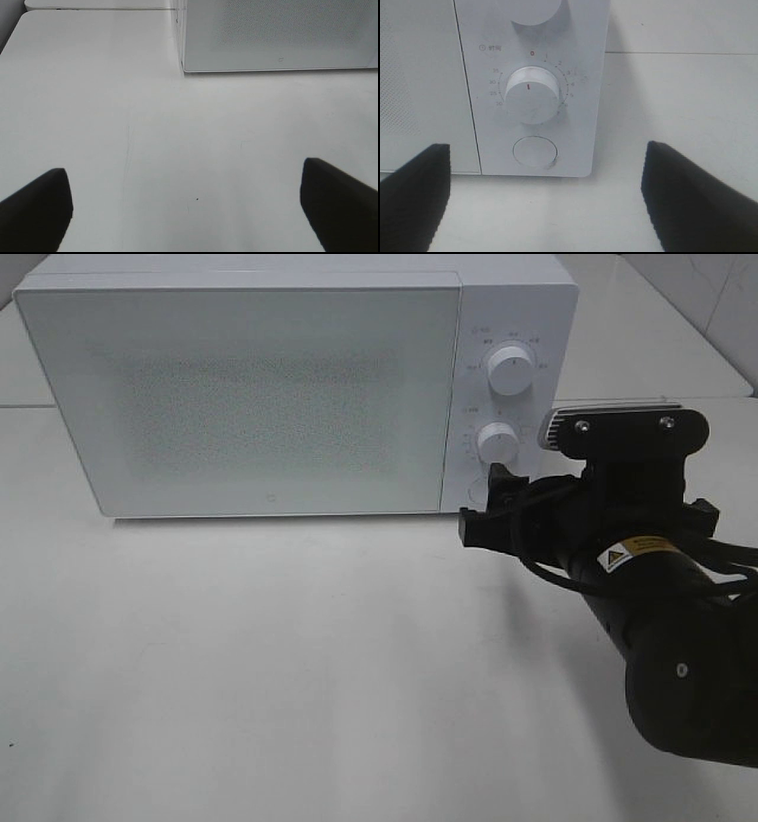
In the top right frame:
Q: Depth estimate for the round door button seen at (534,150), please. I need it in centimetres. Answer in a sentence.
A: From the lens, the round door button seen at (534,150) is about 26.2 cm away.
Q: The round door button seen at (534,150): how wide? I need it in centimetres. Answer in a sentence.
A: The width of the round door button seen at (534,150) is 3.5 cm.
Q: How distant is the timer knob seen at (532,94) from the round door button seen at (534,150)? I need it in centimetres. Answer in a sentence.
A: A string stretched from the round door button seen at (534,150) to the timer knob seen at (532,94) would measure 6.5 cm.
